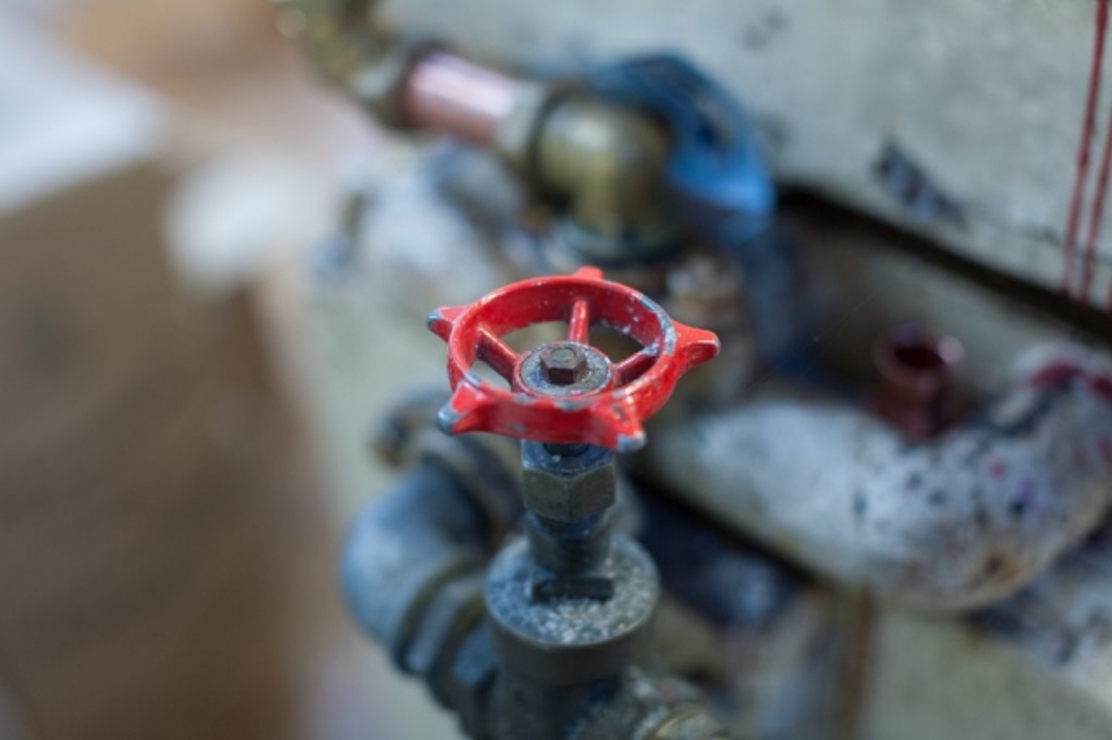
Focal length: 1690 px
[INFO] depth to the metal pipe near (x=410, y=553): 434 mm
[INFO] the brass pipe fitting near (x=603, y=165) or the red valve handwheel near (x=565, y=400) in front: the red valve handwheel
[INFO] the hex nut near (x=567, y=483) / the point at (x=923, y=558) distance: 109 mm
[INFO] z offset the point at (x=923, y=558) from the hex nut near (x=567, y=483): 63 mm
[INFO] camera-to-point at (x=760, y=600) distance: 456 mm
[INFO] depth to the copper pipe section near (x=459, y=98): 498 mm
